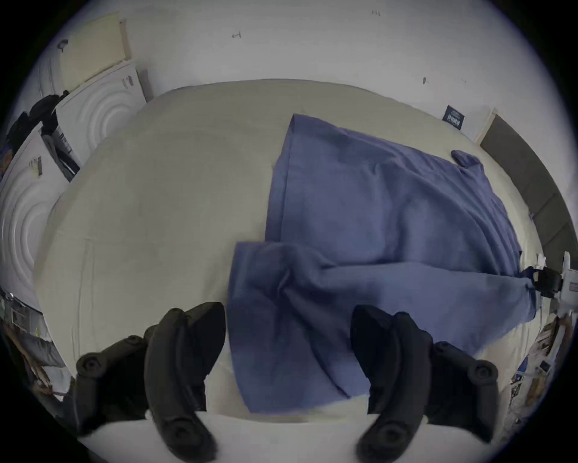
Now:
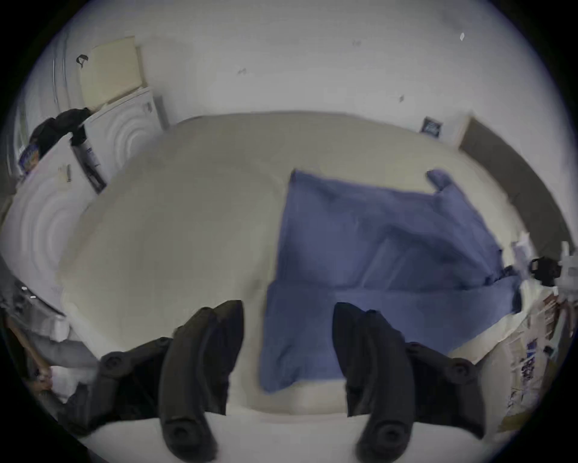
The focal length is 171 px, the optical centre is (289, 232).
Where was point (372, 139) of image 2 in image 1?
[393, 118]
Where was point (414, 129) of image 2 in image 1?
[435, 115]
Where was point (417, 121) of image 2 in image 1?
[438, 108]
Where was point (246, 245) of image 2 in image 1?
[188, 288]
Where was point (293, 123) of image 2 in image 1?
[294, 90]
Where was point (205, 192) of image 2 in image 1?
[152, 182]
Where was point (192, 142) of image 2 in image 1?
[167, 114]
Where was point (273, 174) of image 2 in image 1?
[252, 151]
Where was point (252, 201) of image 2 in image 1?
[210, 198]
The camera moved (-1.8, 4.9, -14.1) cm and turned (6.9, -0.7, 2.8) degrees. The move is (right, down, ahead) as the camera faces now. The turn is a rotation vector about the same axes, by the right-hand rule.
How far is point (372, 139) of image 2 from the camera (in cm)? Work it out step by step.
Match in image 1: (393, 118)
Lens distortion: too large to triangulate
Depth by eye ≈ 57.6 cm
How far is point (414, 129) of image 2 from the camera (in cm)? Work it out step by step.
Match in image 1: (435, 115)
Lens distortion: too large to triangulate
Depth by eye ≈ 81.4 cm
